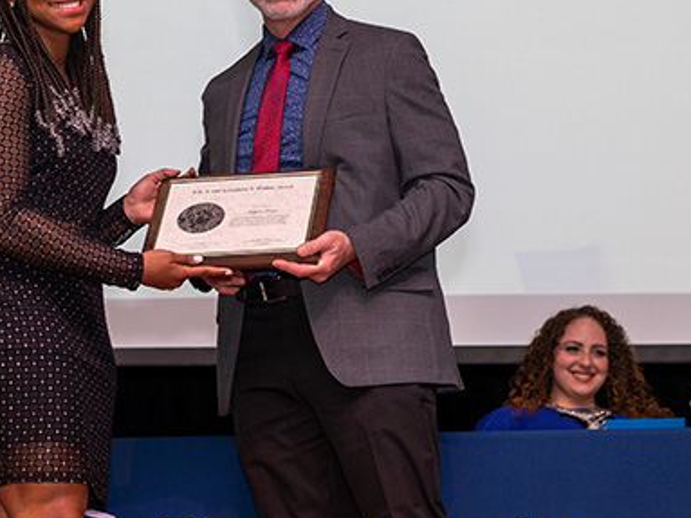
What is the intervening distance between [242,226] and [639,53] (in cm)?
231

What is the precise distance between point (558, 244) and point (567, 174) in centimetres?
21

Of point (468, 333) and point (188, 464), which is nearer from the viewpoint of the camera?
point (188, 464)

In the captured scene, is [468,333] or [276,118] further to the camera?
[468,333]

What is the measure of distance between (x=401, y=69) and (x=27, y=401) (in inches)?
34.2

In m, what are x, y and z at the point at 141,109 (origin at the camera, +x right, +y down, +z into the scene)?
(-0.61, -0.45, 4.26)

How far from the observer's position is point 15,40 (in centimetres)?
236

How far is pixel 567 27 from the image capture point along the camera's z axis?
4.32 m

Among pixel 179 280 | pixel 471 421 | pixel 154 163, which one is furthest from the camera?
pixel 471 421

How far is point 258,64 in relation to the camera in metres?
2.65

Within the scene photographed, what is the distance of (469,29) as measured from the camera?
4314 millimetres

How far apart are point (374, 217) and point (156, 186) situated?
455mm

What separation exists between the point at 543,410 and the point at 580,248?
0.54 metres

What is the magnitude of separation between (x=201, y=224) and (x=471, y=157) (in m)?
2.04

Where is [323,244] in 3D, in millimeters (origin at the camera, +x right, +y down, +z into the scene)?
(-35, -23, 2285)

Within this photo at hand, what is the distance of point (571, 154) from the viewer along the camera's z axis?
429 cm

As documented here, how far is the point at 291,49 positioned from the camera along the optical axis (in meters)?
2.61

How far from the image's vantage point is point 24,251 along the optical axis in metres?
2.22

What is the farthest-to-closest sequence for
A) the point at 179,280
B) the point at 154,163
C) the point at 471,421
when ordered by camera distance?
the point at 471,421, the point at 154,163, the point at 179,280

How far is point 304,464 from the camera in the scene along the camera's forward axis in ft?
8.03

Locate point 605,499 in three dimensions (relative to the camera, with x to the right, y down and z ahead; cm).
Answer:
(47, 44, 264)

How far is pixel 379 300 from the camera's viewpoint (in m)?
2.43

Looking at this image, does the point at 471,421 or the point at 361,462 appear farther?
the point at 471,421
